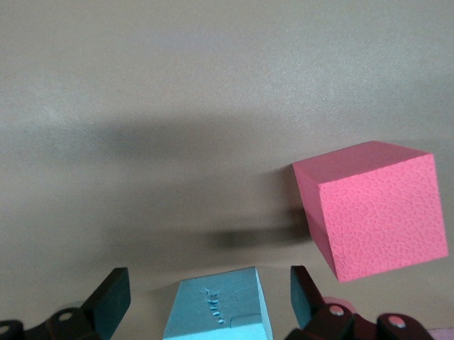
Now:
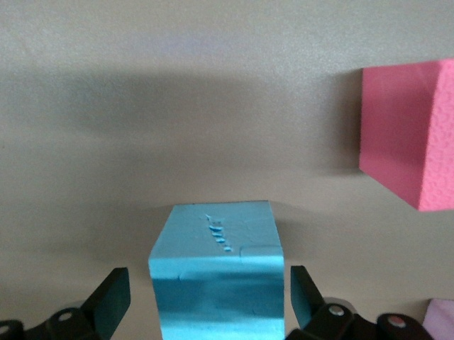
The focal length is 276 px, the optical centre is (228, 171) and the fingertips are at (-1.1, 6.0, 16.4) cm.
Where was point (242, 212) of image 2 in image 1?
[234, 281]
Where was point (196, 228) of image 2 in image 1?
[197, 303]
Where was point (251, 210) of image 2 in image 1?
[241, 279]
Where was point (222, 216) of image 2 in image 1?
[218, 288]
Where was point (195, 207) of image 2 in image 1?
[197, 282]
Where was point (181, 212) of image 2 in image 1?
[186, 288]
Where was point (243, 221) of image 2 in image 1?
[234, 291]
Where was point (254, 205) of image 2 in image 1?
[243, 273]
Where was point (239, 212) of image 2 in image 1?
[231, 283]
